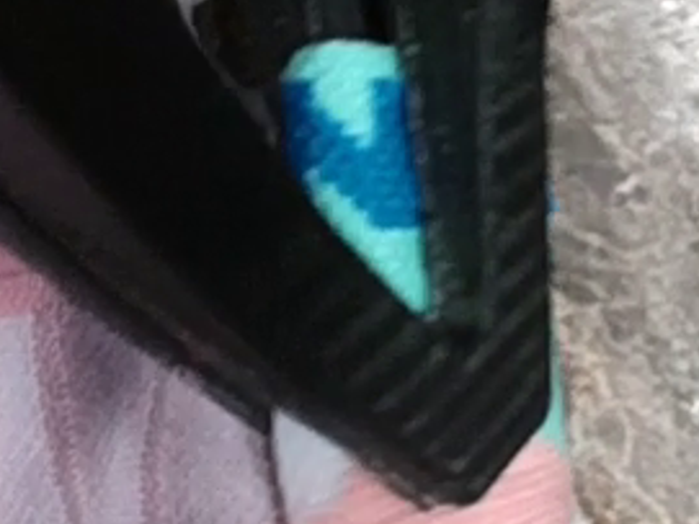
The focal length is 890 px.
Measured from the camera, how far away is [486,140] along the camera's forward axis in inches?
2.64

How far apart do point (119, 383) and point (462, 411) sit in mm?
44

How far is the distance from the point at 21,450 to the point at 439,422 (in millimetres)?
55

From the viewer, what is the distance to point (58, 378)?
0.322 ft

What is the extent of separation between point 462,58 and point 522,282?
0.02m

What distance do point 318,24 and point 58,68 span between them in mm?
43

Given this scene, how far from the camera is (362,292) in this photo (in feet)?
0.20

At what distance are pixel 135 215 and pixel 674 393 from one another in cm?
7.5

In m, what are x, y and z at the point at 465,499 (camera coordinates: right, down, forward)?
(0.010, 0.020, 0.074)

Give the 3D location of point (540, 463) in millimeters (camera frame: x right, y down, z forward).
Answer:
(17, 19, 80)

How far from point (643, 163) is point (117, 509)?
7.2cm

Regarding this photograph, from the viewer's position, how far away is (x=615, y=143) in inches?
3.89

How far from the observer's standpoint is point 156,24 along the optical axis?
43 mm

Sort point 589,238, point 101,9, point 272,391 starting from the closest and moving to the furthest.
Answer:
1. point 101,9
2. point 272,391
3. point 589,238

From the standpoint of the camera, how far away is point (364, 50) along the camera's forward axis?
0.07 m

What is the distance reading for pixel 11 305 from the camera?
9.9 centimetres

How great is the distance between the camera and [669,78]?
3.84 inches

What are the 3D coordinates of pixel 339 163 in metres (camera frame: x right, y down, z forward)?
(-0.001, -0.008, 0.070)

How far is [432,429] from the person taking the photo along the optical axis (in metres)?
0.07

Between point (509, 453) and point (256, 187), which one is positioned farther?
point (509, 453)

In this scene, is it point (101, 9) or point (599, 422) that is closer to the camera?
point (101, 9)

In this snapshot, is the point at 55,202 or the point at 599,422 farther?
the point at 599,422

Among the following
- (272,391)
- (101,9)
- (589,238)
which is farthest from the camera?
(589,238)
